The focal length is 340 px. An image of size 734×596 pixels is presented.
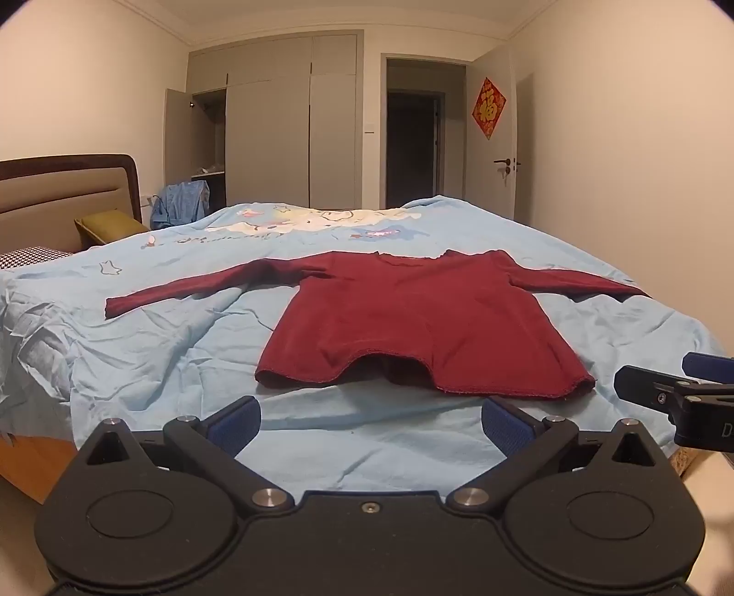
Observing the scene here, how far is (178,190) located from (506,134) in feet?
8.76

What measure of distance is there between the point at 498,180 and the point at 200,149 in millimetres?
2927

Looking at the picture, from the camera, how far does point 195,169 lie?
2.93 meters

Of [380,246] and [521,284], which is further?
[380,246]

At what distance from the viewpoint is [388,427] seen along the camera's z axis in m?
0.28

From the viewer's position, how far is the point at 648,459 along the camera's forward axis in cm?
6.4

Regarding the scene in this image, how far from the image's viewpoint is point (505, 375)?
0.32 metres

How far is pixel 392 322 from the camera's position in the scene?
0.43 meters

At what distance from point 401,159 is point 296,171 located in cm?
198.7

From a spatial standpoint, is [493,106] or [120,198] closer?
[120,198]

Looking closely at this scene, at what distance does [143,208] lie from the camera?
7.282ft

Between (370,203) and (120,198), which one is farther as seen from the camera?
(370,203)

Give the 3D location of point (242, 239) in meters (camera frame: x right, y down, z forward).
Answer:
(-0.441, -0.256, 1.085)

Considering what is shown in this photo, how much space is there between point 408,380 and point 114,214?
2.05 meters

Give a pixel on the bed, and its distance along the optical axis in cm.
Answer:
(138, 366), 30.7 cm

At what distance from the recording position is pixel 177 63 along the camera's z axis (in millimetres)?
2188

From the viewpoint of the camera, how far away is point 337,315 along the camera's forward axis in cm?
44.5

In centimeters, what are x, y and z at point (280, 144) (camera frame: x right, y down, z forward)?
(-84.8, -155.1, 276.3)
